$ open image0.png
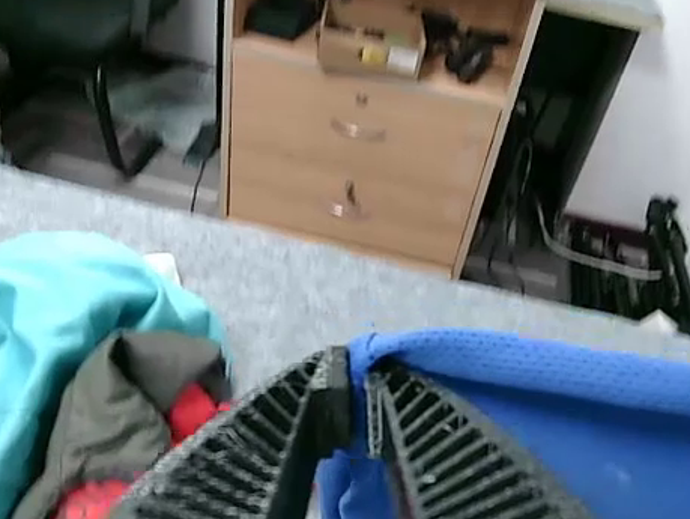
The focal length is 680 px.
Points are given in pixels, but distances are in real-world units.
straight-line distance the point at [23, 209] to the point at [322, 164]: 74.8 centimetres
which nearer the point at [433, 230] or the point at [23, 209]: the point at [23, 209]
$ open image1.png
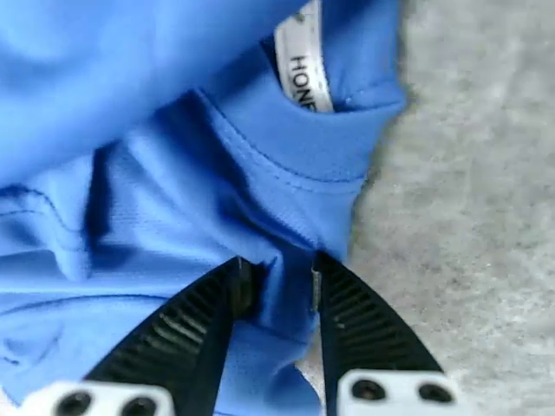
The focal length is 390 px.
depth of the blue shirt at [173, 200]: 11.7 centimetres
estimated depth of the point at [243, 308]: 12.1 centimetres
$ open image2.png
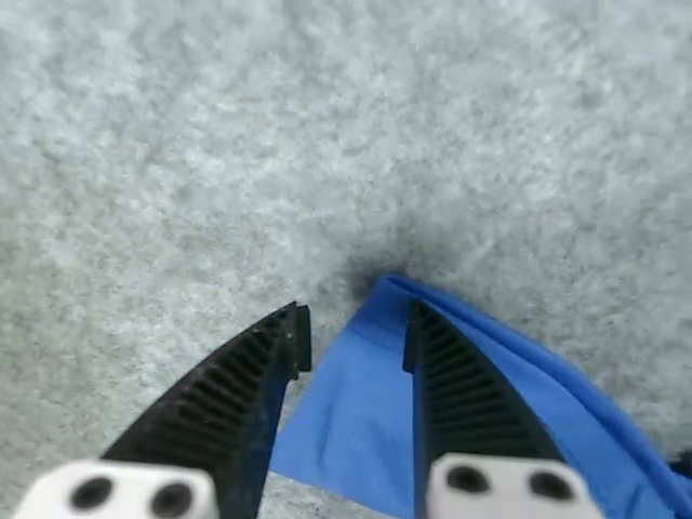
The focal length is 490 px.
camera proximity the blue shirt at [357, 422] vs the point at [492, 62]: the point at [492, 62]
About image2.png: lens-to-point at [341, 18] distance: 9.8 centimetres
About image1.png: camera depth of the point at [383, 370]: 8.0 centimetres
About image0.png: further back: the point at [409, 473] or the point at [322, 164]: the point at [322, 164]
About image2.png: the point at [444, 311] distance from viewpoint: 13.4 centimetres
